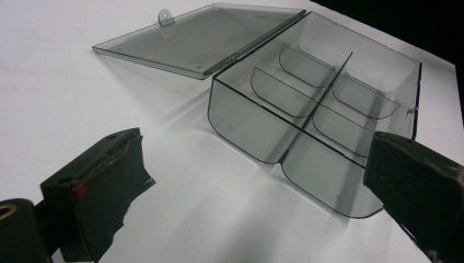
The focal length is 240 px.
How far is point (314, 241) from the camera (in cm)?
13.6
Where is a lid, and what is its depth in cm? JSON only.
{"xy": [195, 42], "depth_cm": 25.0}
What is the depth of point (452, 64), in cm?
36.5
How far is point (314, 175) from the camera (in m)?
0.143
